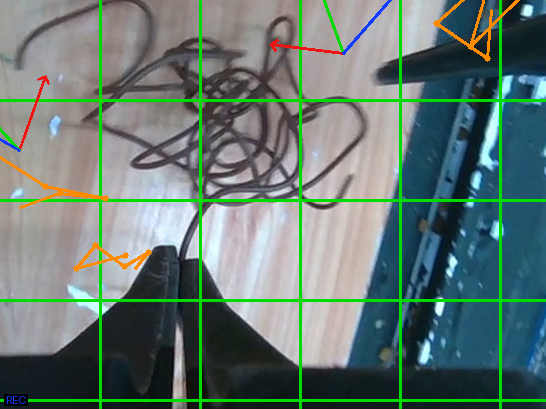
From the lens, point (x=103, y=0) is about 18 centimeters away.
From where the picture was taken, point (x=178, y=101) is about 20 centimeters away.
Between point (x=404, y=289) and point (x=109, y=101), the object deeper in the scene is point (x=404, y=289).
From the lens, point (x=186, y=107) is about 20 centimeters away.
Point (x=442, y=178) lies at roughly 27 centimeters from the camera.
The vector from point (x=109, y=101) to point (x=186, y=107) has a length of 3 centimeters.
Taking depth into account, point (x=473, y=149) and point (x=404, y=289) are 7 centimeters apart.
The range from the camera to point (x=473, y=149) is 26 centimeters.
